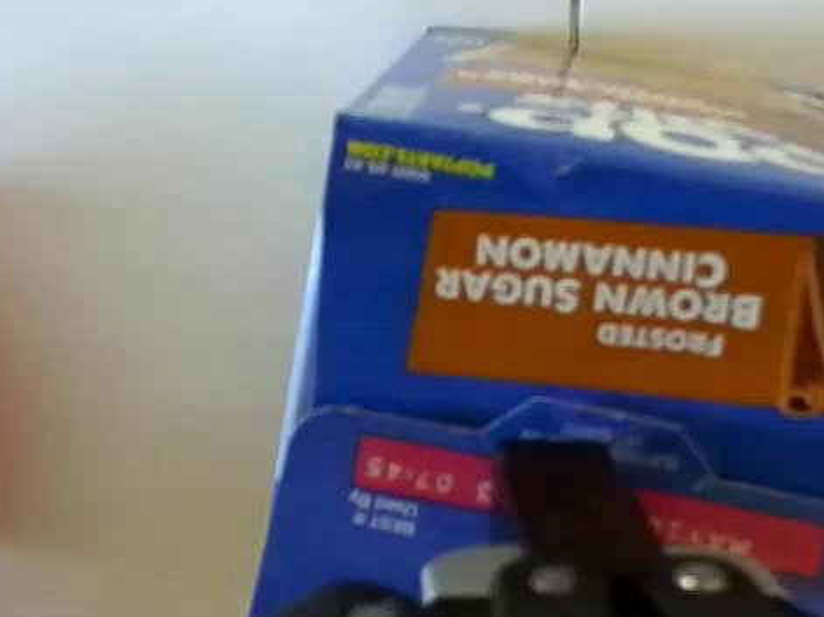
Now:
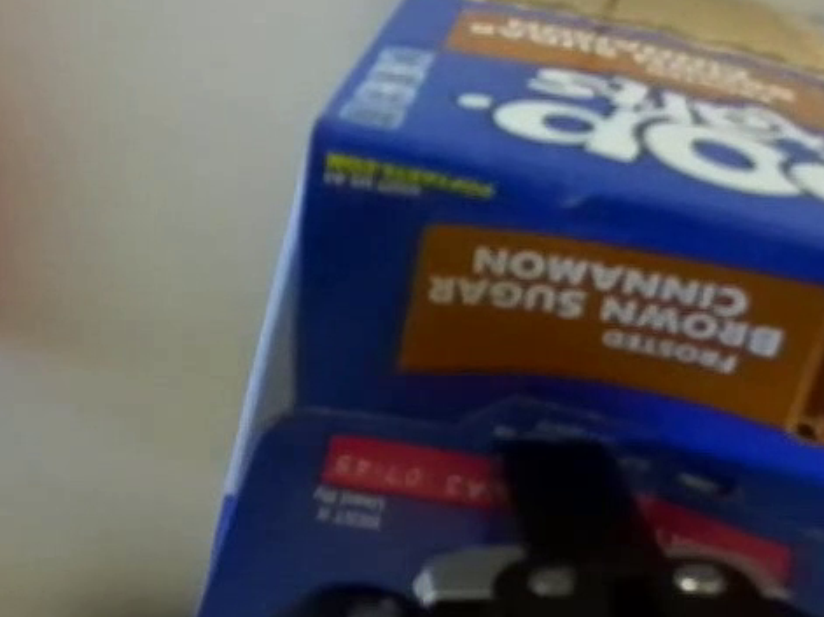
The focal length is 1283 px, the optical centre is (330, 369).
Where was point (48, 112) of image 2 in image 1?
[65, 345]
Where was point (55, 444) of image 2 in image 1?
out of view
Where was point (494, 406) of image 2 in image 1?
moved
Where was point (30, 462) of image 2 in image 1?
out of view
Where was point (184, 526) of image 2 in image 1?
out of view
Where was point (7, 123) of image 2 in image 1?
[28, 356]
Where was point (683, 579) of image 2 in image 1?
on the gripper
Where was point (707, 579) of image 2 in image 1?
on the gripper
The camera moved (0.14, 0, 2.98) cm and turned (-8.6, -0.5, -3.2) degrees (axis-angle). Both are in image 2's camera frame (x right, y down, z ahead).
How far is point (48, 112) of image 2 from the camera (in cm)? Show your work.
Same point in image 1: (65, 345)
Lens distortion: small
Without the rotation = (65, 345) rotated by (8.6, 0.5, 3.2) degrees = (80, 136)
Parallax in x = 80 - 48 = 32 px
Pixels from centre = 80 - 330 = -250 px
Depth = (focal length × move right - pixels from centre × move ahead) / parallax = (1283 × 0.14 - (-250) × 2.98) / 32 = (179.62 - (-745)) / 32 = 924.62 / 32 = 28.9 cm
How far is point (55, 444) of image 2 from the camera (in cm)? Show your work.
Same point in image 1: out of view, so can't triangulate
Depth ≈ 34.1 cm
